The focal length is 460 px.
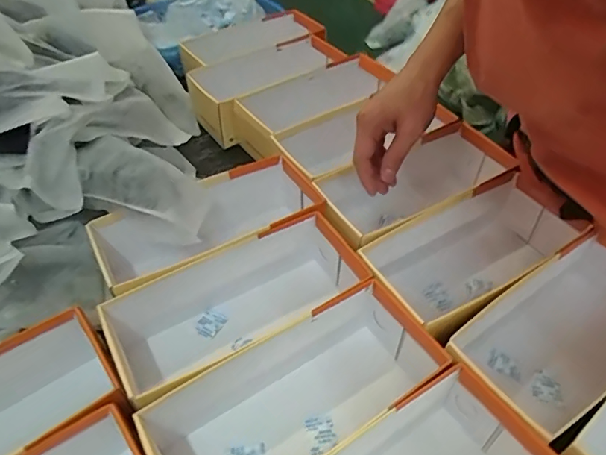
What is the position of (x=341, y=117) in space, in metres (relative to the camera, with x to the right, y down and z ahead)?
(0.064, -0.182, 0.770)

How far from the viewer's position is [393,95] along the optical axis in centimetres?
49.5

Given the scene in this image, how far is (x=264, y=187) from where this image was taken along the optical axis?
71.6cm

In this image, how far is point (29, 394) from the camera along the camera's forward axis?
515mm

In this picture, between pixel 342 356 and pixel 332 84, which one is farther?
pixel 332 84

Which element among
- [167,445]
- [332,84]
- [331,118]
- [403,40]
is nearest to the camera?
[167,445]

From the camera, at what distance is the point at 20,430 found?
52.2cm

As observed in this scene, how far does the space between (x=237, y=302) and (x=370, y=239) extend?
18.8cm

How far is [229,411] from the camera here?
50.0cm

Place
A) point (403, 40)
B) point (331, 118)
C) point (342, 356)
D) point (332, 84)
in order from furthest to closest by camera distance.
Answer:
point (403, 40) → point (332, 84) → point (331, 118) → point (342, 356)

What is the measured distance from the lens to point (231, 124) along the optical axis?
2.602 feet

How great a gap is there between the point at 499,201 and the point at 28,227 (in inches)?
24.51

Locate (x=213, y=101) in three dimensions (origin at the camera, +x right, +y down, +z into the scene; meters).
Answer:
(-0.163, -0.228, 0.845)

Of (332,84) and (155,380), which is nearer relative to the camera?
(155,380)

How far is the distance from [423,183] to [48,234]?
0.552 m

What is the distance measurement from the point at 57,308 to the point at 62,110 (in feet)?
0.798

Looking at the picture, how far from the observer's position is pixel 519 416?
16.43 inches

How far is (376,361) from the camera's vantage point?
53.9 cm

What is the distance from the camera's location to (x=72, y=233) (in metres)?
0.624

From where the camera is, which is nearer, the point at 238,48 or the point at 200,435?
the point at 200,435

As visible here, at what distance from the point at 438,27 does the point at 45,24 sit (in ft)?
1.991

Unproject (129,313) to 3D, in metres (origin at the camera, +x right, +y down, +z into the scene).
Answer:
(-0.209, 0.104, 0.560)

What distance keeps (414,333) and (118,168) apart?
0.393 metres
